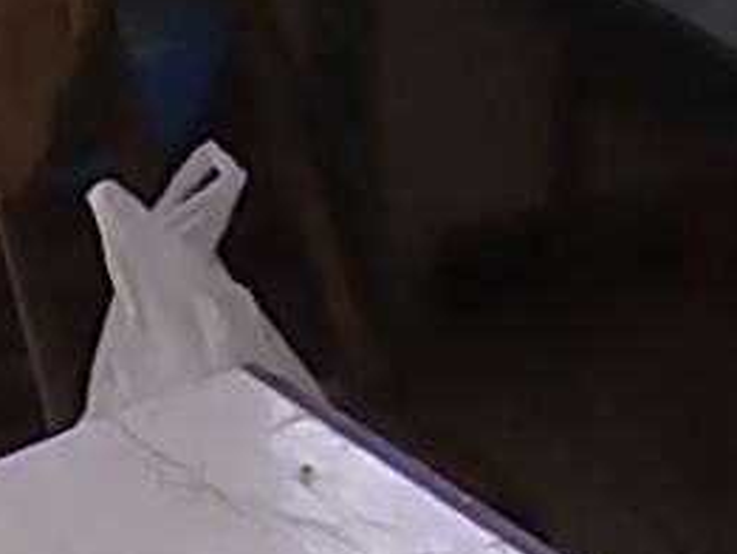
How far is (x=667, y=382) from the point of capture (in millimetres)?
1785

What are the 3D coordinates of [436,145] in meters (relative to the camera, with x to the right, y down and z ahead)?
(0.072, -0.139, 1.750)

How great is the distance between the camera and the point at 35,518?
614mm

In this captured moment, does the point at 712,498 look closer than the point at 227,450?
No

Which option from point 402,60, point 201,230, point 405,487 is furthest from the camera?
point 402,60

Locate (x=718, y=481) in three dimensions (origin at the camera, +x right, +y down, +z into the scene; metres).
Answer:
(0.385, 0.226, 1.794)

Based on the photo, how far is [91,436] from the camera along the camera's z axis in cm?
66.2

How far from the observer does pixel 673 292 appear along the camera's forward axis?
173.1 cm

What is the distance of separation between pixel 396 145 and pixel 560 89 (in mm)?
192

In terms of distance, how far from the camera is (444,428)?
1.894 meters

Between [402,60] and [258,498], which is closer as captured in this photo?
[258,498]

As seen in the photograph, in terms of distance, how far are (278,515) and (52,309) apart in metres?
0.597

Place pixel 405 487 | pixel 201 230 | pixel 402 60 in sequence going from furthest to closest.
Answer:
pixel 402 60, pixel 201 230, pixel 405 487

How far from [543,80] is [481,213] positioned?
0.182 metres

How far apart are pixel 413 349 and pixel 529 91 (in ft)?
1.162

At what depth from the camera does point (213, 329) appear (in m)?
0.994

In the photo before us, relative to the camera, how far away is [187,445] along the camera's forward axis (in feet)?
2.140

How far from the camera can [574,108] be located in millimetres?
1686

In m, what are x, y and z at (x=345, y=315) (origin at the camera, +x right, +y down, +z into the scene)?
(-0.016, 0.028, 1.226)

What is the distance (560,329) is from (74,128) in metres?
0.802

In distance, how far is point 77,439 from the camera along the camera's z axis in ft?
2.166

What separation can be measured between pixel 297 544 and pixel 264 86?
76.7 cm

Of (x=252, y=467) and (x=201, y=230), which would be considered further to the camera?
(x=201, y=230)
